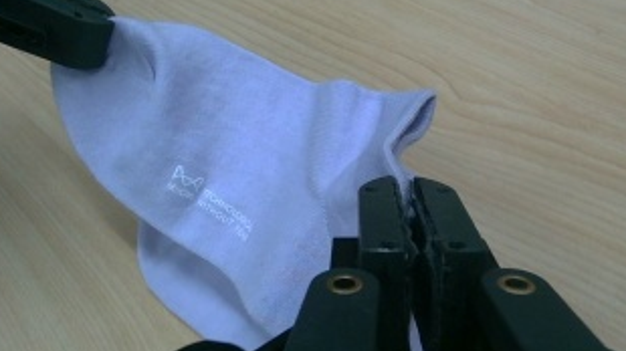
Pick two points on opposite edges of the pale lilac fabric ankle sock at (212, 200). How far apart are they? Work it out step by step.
Actual span ~ 11.3 cm
Edge pixels: (181, 315), (253, 53)
Span in pixels = sqrt((253 - 181)**2 + (315 - 53)**2) = 272 px
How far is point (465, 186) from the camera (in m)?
0.21
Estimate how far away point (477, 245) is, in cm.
7.7
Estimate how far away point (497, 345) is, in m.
0.06
